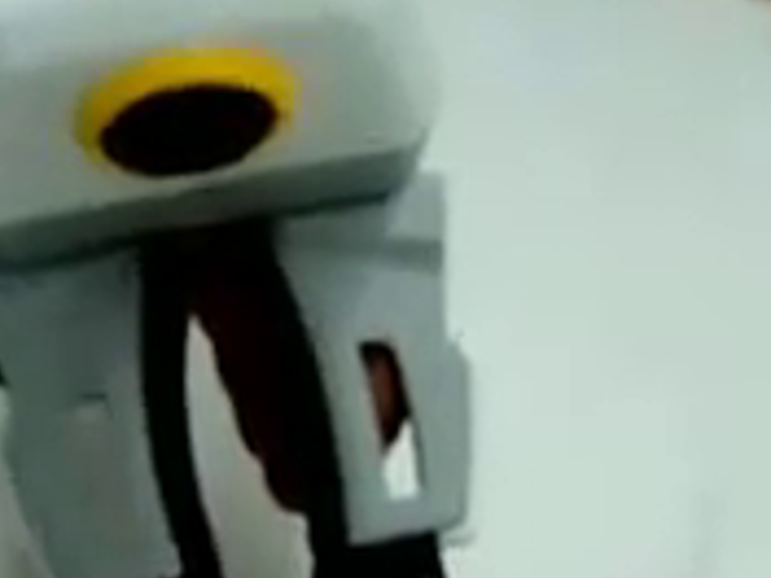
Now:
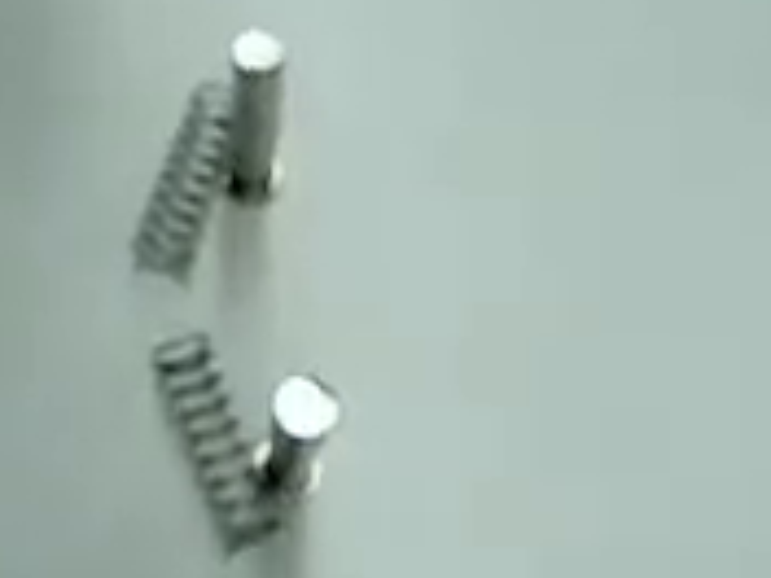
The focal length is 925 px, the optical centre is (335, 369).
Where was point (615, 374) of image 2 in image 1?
out of view
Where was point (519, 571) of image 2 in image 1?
out of view
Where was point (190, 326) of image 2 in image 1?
out of view
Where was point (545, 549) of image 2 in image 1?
out of view
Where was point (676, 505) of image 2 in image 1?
out of view
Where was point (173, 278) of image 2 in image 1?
out of view
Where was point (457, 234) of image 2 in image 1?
out of view
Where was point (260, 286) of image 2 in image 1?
out of view
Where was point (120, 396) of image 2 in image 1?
out of view
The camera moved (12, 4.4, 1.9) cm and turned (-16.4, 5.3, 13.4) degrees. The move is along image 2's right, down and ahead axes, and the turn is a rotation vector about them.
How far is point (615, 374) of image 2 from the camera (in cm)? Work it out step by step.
Same point in image 1: out of view, so can't triangulate
Depth by eye: about 24.3 cm
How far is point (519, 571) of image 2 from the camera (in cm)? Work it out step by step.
Same point in image 1: out of view, so can't triangulate
Depth by eye: about 22.3 cm
